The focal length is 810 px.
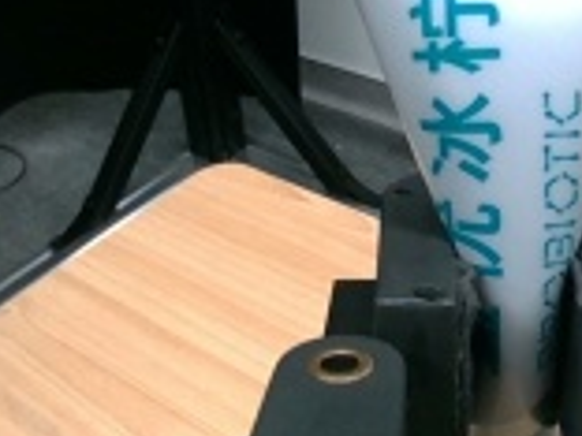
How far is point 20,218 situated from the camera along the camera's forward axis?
1.606 meters

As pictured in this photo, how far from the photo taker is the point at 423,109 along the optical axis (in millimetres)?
79

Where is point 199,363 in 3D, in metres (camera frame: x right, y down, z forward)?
(-0.043, 0.073, 0.423)

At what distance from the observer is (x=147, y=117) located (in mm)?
1517

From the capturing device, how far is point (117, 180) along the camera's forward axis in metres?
1.512

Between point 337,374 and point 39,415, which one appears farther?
point 39,415

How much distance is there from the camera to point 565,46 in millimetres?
73

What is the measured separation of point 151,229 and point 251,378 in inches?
5.57

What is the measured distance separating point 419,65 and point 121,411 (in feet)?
1.163

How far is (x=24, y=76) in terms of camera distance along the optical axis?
1.627 meters

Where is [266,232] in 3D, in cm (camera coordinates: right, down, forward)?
(-1.3, 0.9, 50.1)

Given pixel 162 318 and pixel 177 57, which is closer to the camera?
pixel 162 318

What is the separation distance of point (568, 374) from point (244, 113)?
64.87 inches

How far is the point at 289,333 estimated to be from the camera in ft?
1.414

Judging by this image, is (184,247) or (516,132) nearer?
(516,132)

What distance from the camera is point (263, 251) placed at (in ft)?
1.595

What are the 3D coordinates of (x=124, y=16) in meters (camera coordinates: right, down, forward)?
(-0.329, -0.412, 1.714)

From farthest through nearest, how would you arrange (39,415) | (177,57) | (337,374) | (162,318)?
(177,57) > (162,318) > (39,415) > (337,374)

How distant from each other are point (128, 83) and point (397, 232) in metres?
1.767

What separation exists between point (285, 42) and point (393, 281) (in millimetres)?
1418

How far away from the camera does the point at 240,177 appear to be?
0.550 m

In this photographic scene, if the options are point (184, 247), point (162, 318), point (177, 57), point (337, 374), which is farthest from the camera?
point (177, 57)

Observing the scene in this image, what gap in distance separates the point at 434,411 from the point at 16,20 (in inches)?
63.23
